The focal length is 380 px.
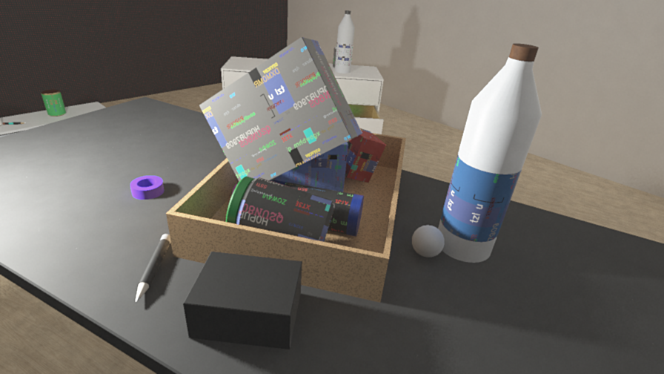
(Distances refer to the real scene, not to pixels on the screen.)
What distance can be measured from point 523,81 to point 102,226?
636 millimetres

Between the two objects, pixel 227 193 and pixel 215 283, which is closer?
pixel 215 283

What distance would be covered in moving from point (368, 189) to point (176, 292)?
0.398 metres

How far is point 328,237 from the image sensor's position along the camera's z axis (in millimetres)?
609

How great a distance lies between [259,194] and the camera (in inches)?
19.74

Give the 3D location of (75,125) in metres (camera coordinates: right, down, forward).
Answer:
(-0.614, -0.146, 0.913)

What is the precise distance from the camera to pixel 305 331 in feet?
1.495

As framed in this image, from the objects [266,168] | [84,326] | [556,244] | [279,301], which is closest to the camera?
[279,301]

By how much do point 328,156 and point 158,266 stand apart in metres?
0.332

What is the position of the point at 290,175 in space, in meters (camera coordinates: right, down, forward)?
(-0.077, -0.021, 0.702)

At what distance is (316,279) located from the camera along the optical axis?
1.670 feet

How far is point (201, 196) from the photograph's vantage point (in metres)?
0.584

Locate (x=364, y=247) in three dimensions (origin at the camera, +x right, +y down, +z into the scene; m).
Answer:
(0.050, 0.094, 0.595)

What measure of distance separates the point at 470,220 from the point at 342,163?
253 millimetres

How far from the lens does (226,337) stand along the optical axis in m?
0.429

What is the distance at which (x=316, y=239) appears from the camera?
493 mm

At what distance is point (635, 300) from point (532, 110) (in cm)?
32.3

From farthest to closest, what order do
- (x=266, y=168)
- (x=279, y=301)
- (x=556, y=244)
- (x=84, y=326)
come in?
1. (x=556, y=244)
2. (x=266, y=168)
3. (x=84, y=326)
4. (x=279, y=301)

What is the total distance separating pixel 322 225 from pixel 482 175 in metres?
0.227

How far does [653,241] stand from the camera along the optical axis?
26.62 inches

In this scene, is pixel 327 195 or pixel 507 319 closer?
pixel 507 319

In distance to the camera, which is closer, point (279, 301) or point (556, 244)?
point (279, 301)

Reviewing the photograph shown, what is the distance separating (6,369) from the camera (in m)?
1.242
